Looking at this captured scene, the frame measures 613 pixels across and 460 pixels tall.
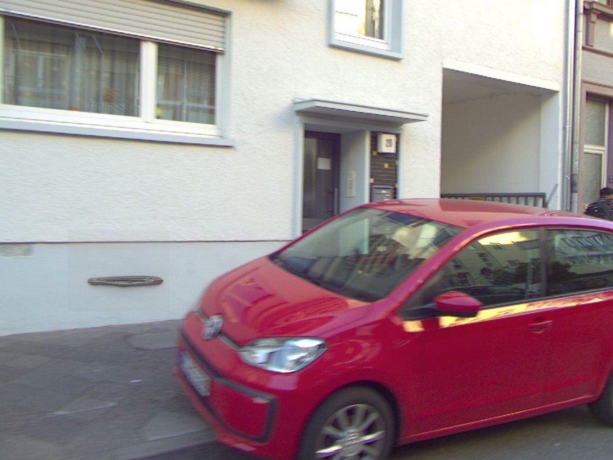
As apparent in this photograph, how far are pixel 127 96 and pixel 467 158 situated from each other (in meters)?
7.63

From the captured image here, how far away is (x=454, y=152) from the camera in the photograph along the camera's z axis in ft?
38.2

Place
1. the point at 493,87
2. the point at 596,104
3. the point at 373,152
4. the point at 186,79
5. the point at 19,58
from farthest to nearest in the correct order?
the point at 596,104 > the point at 493,87 > the point at 373,152 > the point at 186,79 > the point at 19,58

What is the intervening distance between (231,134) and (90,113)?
5.18 ft

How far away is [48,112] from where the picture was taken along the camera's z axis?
16.9 feet

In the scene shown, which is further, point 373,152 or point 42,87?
point 373,152

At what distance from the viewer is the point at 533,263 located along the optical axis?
12.1 feet

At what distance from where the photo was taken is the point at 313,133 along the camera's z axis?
7364 mm

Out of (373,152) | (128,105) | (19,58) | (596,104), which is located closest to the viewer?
(19,58)

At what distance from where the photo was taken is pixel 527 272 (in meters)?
3.69

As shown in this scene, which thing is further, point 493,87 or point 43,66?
point 493,87

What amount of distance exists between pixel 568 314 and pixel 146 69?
14.8 feet

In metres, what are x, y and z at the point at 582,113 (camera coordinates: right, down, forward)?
(5.29, -2.17, 10.96)

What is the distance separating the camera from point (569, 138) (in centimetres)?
996

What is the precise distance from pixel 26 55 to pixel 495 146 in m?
8.56

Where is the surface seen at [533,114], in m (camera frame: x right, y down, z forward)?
(4.09, -2.02, 10.19)

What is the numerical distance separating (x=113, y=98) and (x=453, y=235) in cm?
406

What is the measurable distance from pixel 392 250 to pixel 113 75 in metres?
3.56

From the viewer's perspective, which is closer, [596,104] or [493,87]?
[493,87]

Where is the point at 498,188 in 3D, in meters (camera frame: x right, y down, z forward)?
(3.65, -0.77, 10.80)

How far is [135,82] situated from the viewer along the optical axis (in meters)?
5.62

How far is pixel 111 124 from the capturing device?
5.49 metres

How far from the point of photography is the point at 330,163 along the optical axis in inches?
300
